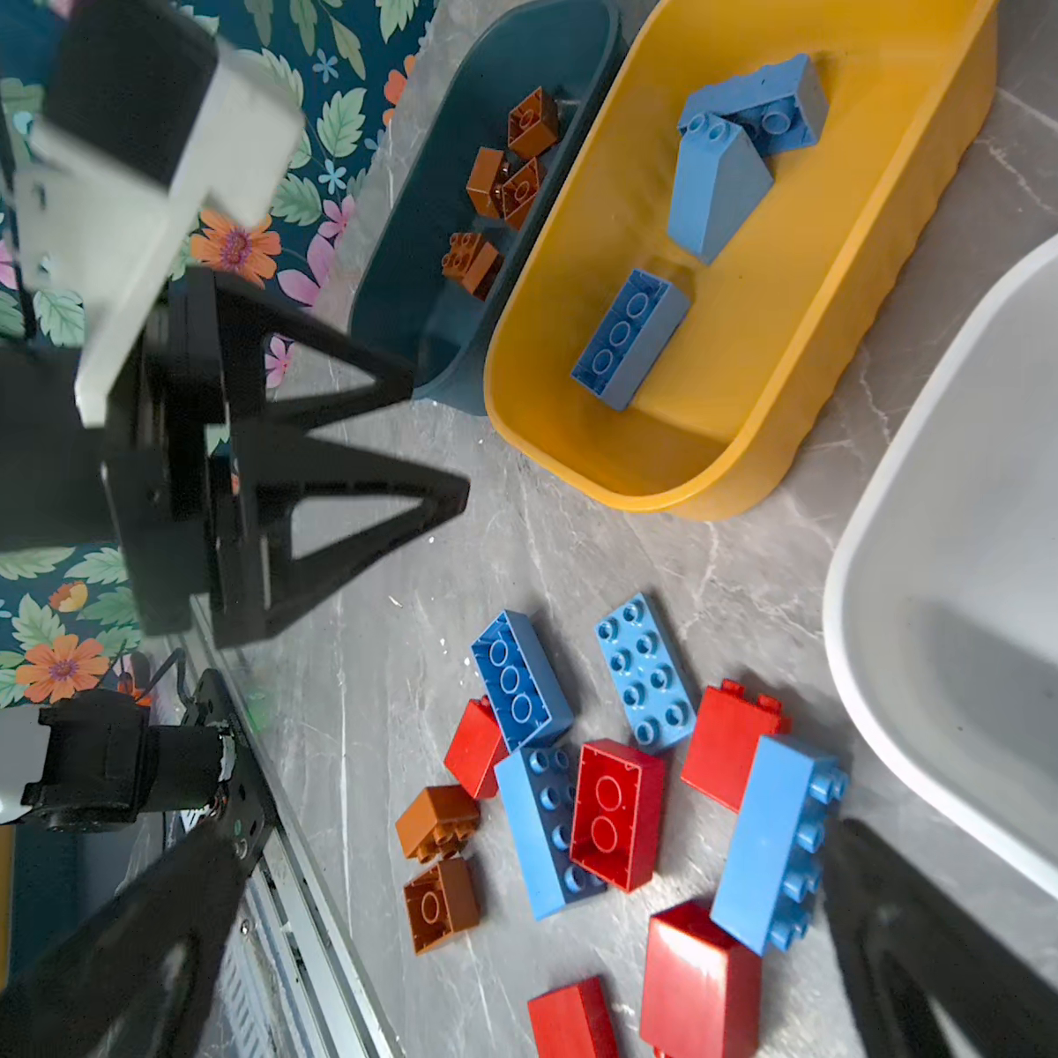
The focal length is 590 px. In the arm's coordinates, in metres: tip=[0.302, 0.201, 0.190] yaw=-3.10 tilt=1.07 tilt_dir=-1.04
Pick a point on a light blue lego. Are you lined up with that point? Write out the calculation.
Light blue lego: pixel (770, 879)
Spot straight below the gripper: (831, 827)
Error right in the image: about -0.015 m
Error up in the image: about -0.014 m
Image right, in the arm's axes = (cos(yaw), sin(yaw)) = (cos(-3.10), sin(-3.10)) = (-0.999, -0.042)
Image up, in the arm's axes = (-sin(yaw), cos(yaw)) = (0.042, -0.999)
Move = error right * image right + error up * image up = -0.015 * (-0.999, -0.042) + (-0.014) * (0.042, -0.999) = (0.014, 0.015) m
Target = tip + move = (0.302, 0.201) + (0.014, 0.015) = (0.316, 0.216) m
Length of the move = sqrt(0.014^2 + 0.015^2) = 0.021 m
Lined up (within 0.02 m)? 0.021 >= 0.02, so no
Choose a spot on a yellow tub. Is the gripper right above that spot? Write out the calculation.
Yellow tub: pixel (629, 453)
Spot straight below the gripper: (831, 827)
Error right in the image: about -0.064 m
Error up in the image: about 0.165 m
Image right, in the arm's axes = (cos(yaw), sin(yaw)) = (cos(-3.10), sin(-3.10)) = (-0.999, -0.042)
Image up, in the arm's axes = (-sin(yaw), cos(yaw)) = (0.042, -0.999)
Move = error right * image right + error up * image up = -0.064 * (-0.999, -0.042) + 0.165 * (0.042, -0.999) = (0.071, -0.162) m
Target = tip + move = (0.302, 0.201) + (0.071, -0.162) = (0.373, 0.039) m
Length of the move = sqrt(0.071^2 + (-0.162)^2) = 0.177 m
Lined up (within 0.02 m)? 0.177 >= 0.02, so no
